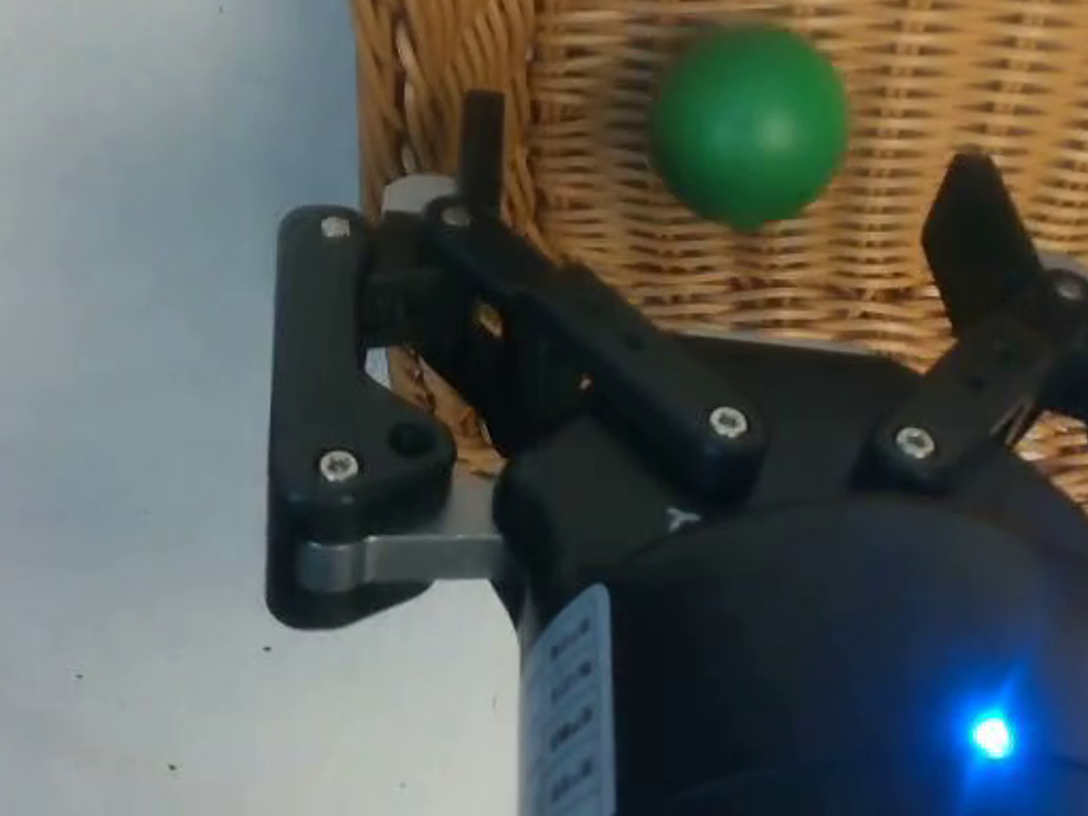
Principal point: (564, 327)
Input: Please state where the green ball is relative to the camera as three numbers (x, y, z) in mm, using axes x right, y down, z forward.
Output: (40, -46, 274)
